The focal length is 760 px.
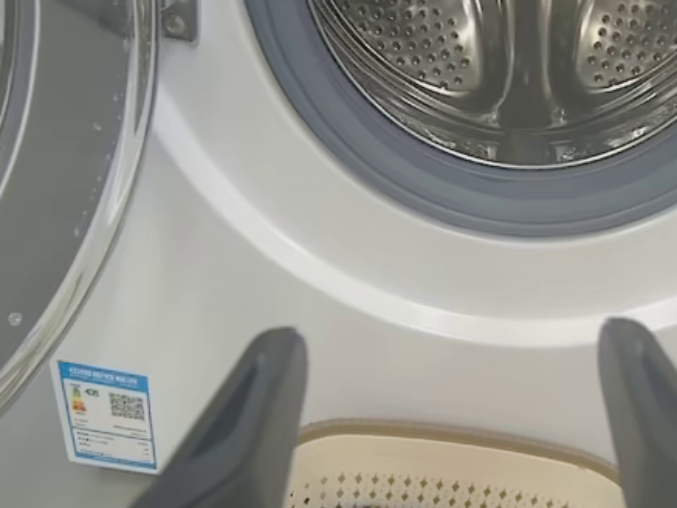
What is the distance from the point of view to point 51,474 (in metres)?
0.654

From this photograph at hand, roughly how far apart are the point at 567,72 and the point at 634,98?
0.044m

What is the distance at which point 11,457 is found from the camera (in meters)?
0.664

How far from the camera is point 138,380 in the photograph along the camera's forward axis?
0.575m

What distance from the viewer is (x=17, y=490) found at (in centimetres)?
64.1

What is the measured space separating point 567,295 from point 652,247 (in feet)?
0.210

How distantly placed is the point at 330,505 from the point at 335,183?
240 mm

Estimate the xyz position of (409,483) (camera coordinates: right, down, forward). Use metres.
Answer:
(0.053, 0.166, 0.563)

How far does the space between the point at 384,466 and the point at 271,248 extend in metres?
0.184

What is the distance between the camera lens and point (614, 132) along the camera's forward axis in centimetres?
44.5

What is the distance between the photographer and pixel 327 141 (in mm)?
459

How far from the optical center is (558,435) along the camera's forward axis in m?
0.543

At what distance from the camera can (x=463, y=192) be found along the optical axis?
1.530 ft

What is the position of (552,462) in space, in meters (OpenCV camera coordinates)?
(0.152, 0.149, 0.538)

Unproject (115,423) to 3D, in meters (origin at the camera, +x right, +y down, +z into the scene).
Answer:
(-0.159, 0.124, 0.604)

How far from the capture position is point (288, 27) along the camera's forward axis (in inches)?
16.69
